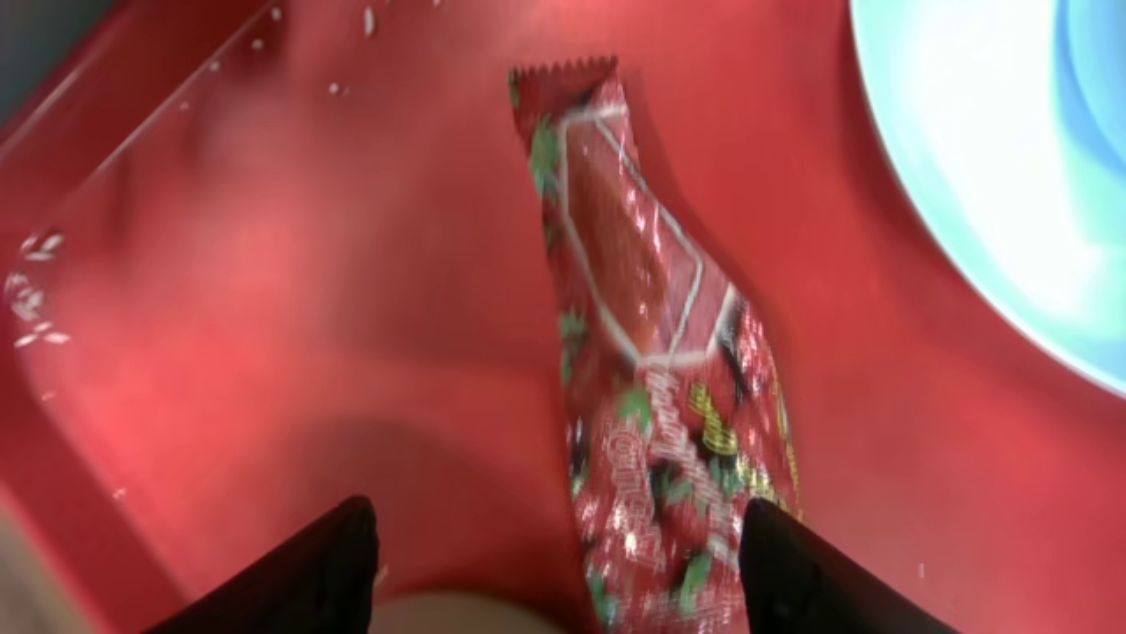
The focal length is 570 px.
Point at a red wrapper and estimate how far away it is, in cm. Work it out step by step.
Position in the image: (681, 449)
Edge pixels: (561, 362), (761, 331)
Span in the image = sqrt((761 - 561)^2 + (362 - 331)^2) = 202 px
Physical span: about 4.8 cm
Depth = focal length * physical span / span in the image = 570 * 4.8 / 202 = 13.5 cm
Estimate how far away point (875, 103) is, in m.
0.117
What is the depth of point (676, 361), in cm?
13.2
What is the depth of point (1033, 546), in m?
0.131
